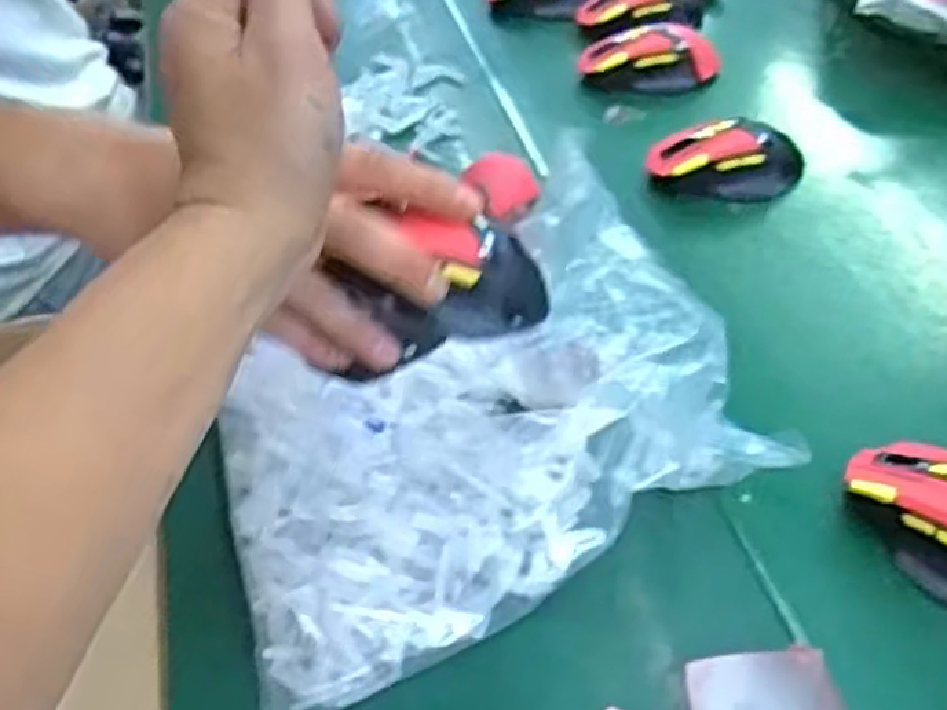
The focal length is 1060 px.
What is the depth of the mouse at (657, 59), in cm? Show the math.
Edge pixels: (578, 59), (720, 59)
True size: about 12.4 cm
Apparent size = 720 - 578 = 142 px
Depth = focal length * true size / apparent size = 1060 * 12.4 / 142 = 92.6 cm
